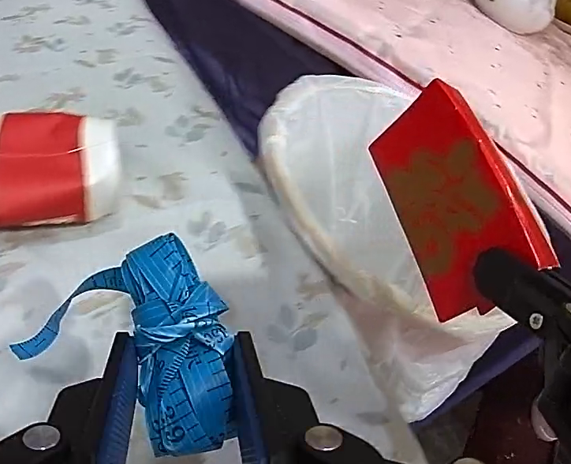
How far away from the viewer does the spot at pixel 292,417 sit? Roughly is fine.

9 centimeters

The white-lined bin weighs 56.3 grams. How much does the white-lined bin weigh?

The white-lined bin weighs 56.3 grams.

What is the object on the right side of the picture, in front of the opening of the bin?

It is a red box with a darker brownish pattern on its face.

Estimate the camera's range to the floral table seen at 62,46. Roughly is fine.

35 centimeters

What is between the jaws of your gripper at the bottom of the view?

A bundled-up blue measuring tape is between the jaws.

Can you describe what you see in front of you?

A blue measuring tape is bundled between gripper jaws over a pale leaf-patterned surface, with a red and white object lying at the left and a red box held by a second gripper over a white-lined bin at the right.

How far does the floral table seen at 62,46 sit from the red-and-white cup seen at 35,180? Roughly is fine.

20 centimeters

